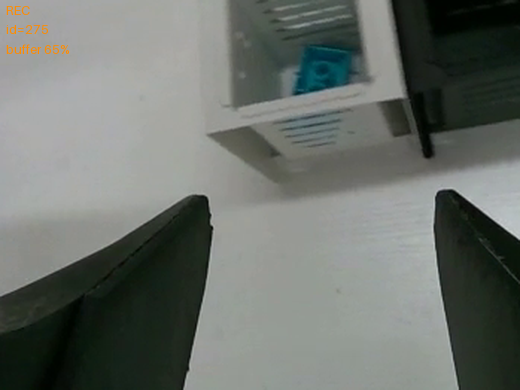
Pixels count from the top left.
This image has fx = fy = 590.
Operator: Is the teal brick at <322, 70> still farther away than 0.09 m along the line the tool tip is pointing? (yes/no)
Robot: yes
